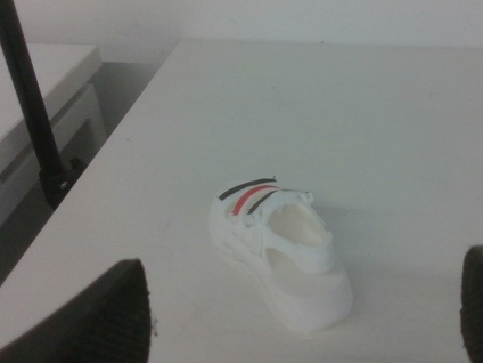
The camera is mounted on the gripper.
- width of the shoe seen at x=280, y=250, in cm? Reply in plain English.
- Something like 5.2 centimeters.
- How long is the shoe seen at x=280, y=250 physically, in cm? Reply in plain English.
- 10.5 centimeters end to end.
- What's the depth of the black pole seen at x=19, y=78 in this frame, in cm? Reply in plain English.
- Estimated at 44.8 centimeters.
